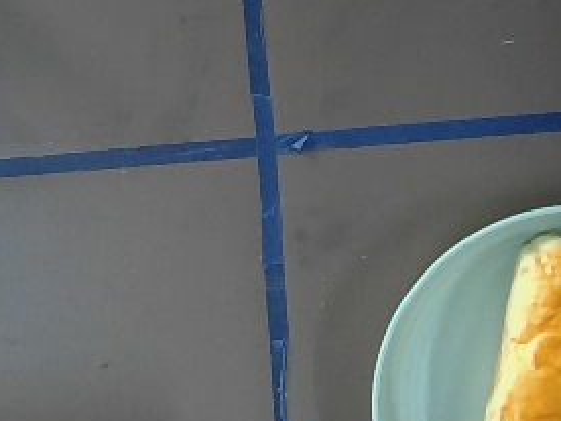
Prompt: Estimate depth: the spot at (488, 269). Measure in millimetres. Just the number.
Response: 480

Prompt: Let me know whether the spot at (102, 206) is farther from the camera than 1000 mm. Return a boolean.
Response: false

Prompt: What's the distance from my viewpoint to the spot at (332, 222), in millimetres? Just the number.
Response: 486

Prompt: Determine whether the spot at (149, 133) is positioned at a distance of less than 200 mm from the camera. Return a boolean.
Response: false

Prompt: What distance separates the spot at (370, 365) from the camera, in millimetres? Just the number.
Response: 497

Prompt: Would the spot at (68, 369) be more than 400 mm from the camera in this shot? Return a boolean.
Response: true

